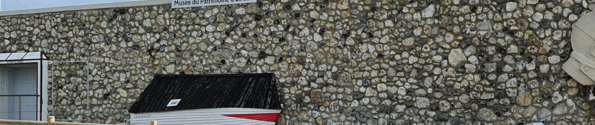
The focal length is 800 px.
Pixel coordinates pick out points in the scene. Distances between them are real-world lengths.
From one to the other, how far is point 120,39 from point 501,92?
338 inches

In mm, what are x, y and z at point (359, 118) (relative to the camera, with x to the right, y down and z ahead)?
(1213, 1095, 15562)

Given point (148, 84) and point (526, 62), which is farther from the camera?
point (148, 84)

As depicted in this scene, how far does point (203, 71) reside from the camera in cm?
1716

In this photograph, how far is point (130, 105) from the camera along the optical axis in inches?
706

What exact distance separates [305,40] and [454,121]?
11.4 feet

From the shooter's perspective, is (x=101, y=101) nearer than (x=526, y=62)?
No

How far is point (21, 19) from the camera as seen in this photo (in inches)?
758

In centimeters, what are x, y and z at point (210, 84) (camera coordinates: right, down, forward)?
(-179, 46, 1677)

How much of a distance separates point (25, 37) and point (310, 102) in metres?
7.48

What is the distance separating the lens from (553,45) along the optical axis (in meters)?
13.9

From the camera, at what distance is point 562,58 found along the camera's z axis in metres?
13.8

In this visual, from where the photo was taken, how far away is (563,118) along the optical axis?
13811mm

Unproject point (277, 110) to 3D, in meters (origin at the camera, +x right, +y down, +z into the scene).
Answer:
(-0.40, 0.97, 16.15)

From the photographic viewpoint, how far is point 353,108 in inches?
615

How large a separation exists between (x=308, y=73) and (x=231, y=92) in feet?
5.30

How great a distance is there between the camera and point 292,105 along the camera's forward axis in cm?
1625

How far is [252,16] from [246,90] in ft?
5.23

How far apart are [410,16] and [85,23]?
7710 millimetres

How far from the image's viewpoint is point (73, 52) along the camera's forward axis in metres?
18.7
